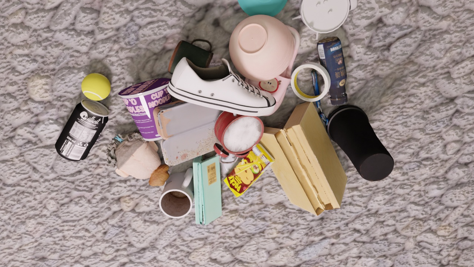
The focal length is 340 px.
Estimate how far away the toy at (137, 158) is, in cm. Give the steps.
Edges: (107, 159), (160, 159)
True size parallel to the image plane ≈ 13.7 cm
Size in pixels = 160 − 107 = 53 px
Distance = focal length × true size / size in pixels = 340 × 13.7 / 53 = 87.9 cm
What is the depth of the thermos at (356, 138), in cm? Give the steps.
Edges: (337, 107), (383, 178)
True size parallel to the image plane ≈ 19.8 cm
Size in pixels = √((383 − 337)² + (178 − 107)²) = 85 px
Distance = focal length × true size / size in pixels = 340 × 19.8 / 85 = 79.2 cm
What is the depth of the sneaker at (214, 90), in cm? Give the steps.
Edges: (171, 75), (275, 101)
True size parallel to the image plane ≈ 23.0 cm
Size in pixels = √((275 − 171)² + (101 − 75)²) = 107 px
Distance = focal length × true size / size in pixels = 340 × 23.0 / 107 = 73.1 cm
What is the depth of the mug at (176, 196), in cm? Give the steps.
Edges: (176, 172), (176, 218)
True size parallel to the image plane ≈ 12.0 cm
Size in pixels = 218 − 172 = 46 px
Distance = focal length × true size / size in pixels = 340 × 12.0 / 46 = 88.7 cm
